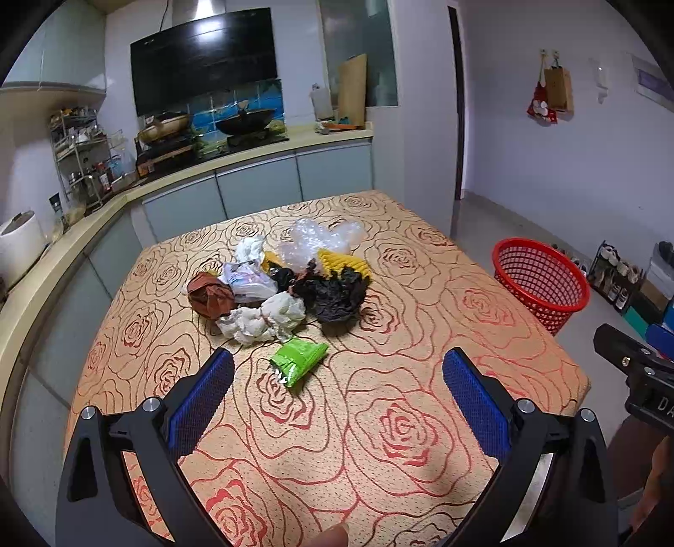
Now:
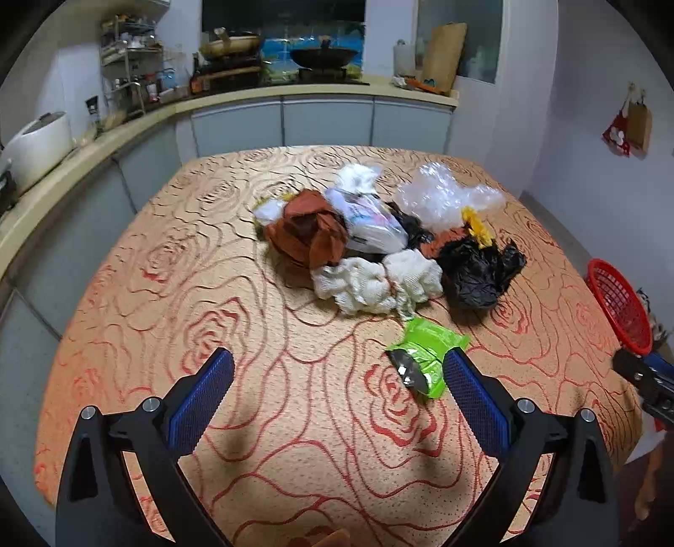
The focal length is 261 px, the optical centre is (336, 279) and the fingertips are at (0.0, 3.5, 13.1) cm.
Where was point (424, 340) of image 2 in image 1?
[284, 351]
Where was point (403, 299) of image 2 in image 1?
[277, 327]
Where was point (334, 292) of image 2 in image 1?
[232, 332]
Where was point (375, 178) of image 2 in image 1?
[261, 244]
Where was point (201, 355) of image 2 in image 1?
[164, 386]
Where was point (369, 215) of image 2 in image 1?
[243, 277]
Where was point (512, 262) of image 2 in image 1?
[350, 282]
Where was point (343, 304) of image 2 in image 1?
[239, 338]
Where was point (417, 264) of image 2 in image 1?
[279, 302]
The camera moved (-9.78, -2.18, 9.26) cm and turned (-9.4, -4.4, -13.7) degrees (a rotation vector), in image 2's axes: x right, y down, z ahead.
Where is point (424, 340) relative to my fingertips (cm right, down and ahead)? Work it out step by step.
In image 1: (284, 351)
Lens distortion: too large to triangulate
Estimated depth ~ 15.9 cm
Right of the camera ~ 5.7 cm
Down from the camera ~ 4.0 cm
Offset = (right, down, depth) - fingertips = (5.7, 4.0, 15.9) - (0.0, 3.5, 13.1) = (5.7, 0.5, 2.8) cm
Between the fingers? no
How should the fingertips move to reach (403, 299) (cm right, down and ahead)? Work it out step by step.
In image 1: (277, 327)
Lens distortion: small
Corrected for the turn = (277, 327) rotated by (9.4, 4.4, 13.7) degrees = (294, 271)
Disparity in x = 294 - 403 = -109 px
Pixels from centre = 294 - 336 = -42 px
Depth = (focal length * move right - pixels from centre * move ahead) / disparity = (261 * (-9.78) - (-42) * 9.26) / (-109) = (-2552.58 - (-388.92)) / (-109) = -2163.66 / (-109) = 19.9 cm
Right of the camera = (x - centre x) * depth / focal length = (403 - 336) * 19.9 / 261 = 5.1 cm
Down from the camera = (y - centre y) * depth / focal length = (299 - 279) * 19.9 / 261 = 1.5 cm
Offset = (right, down, depth) - fingertips = (5.1, 1.5, 19.9) - (0.0, 3.5, 13.1) = (5.1, -2.0, 6.8) cm
Between the fingers? no
